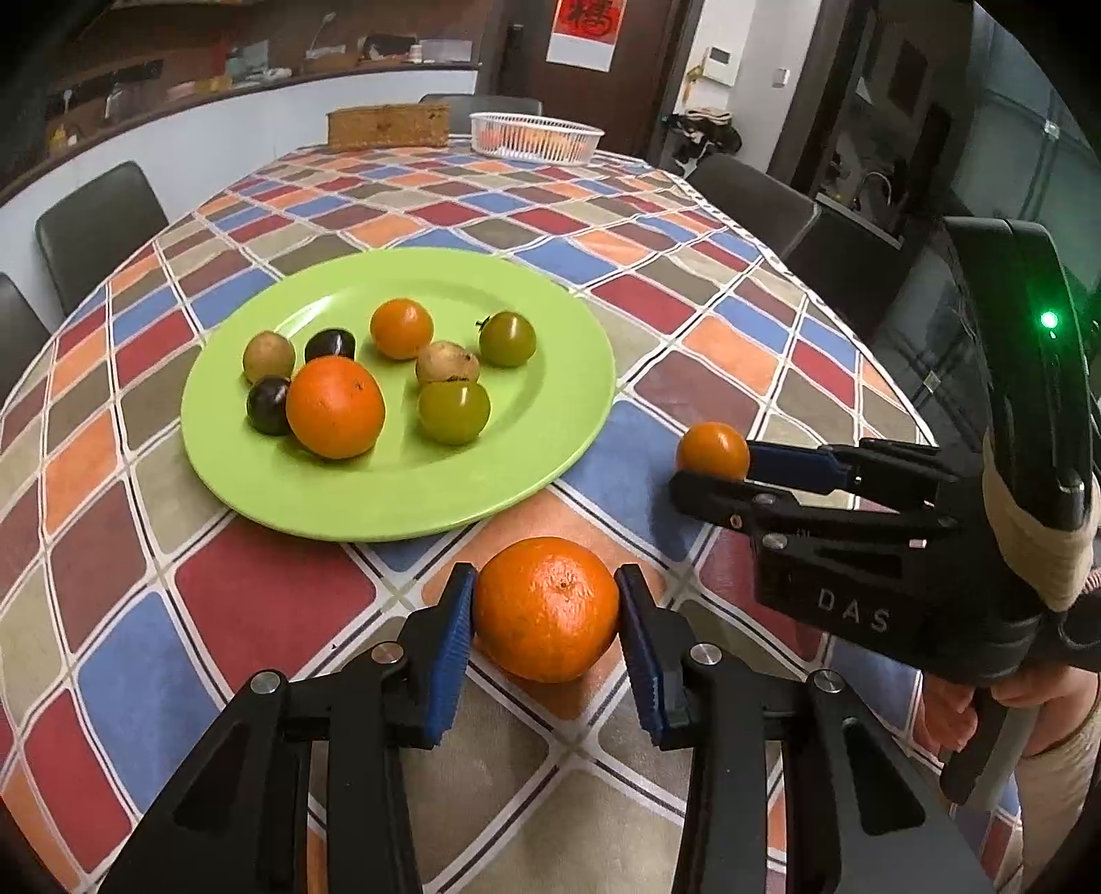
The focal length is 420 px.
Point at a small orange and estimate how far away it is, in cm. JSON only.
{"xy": [544, 597], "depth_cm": 9.8}
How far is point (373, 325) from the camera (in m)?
0.186
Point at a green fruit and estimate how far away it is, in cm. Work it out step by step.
Position in the image: (453, 411)
Edges: (418, 412), (489, 412)
Apparent size = 489 - 418 = 71 px
Physical size ≈ 2.8 cm
Distance = focal length × physical size / apparent size = 420 × 2.8 / 71 = 16.6 cm
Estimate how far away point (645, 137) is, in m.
1.718
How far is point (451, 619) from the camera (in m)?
0.091
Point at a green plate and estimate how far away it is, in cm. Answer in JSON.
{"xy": [414, 485], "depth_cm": 14.6}
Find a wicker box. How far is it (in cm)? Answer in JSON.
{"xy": [418, 122], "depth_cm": 60.1}
